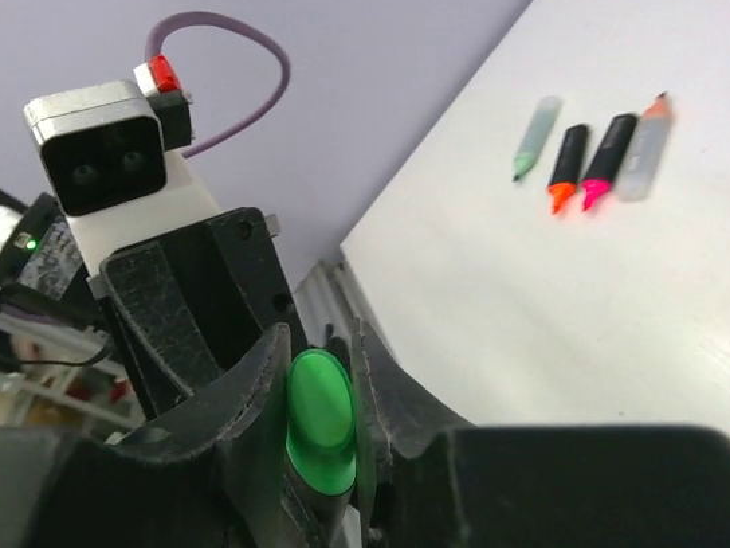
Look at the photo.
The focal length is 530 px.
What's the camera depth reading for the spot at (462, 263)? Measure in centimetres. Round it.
57 cm.

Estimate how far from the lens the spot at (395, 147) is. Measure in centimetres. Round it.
78 cm.

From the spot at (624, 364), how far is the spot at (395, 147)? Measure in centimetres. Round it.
50 cm.

